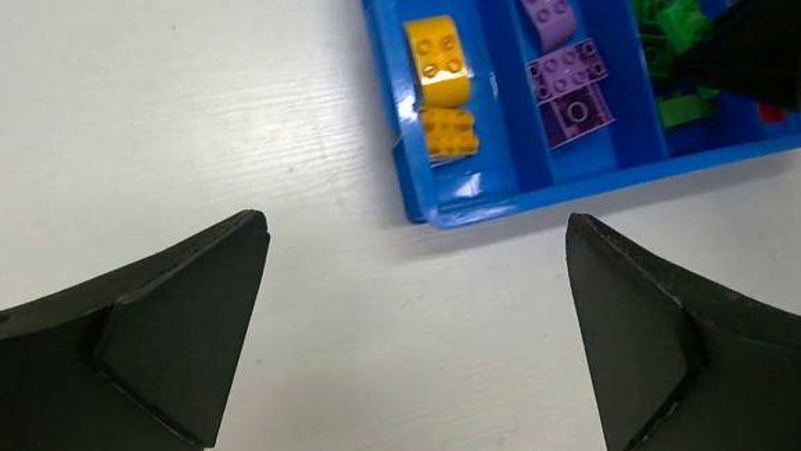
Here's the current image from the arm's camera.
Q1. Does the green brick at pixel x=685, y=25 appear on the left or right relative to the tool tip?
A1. Right

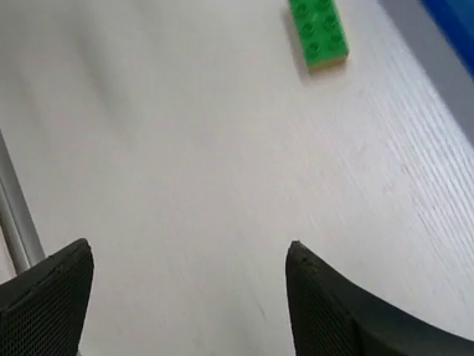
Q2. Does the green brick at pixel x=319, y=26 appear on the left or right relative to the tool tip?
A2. Right

